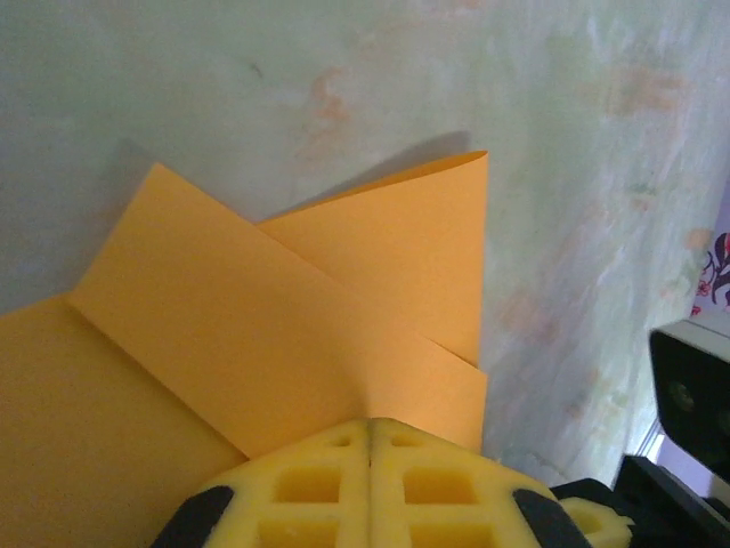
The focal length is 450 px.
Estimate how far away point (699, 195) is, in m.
0.360
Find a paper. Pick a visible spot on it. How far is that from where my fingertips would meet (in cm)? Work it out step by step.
Where the fingertips would meet: at (370, 413), depth: about 9.5 cm
Paper: at (272, 348), depth: about 7.0 cm
Ahead = object depth - fingertip depth = 7.0 - 9.5 = -2.5 cm
Right of the fingertips: about -1.6 cm
Down from the fingertips: about -1.8 cm
Straight-line distance = sqrt(ahead^2 + right^2 + down^2) = sqrt((-2.5)^2 + (-1.6)^2 + (-1.8)^2) = 3.5 cm
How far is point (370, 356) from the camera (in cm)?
8.7
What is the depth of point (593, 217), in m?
0.173
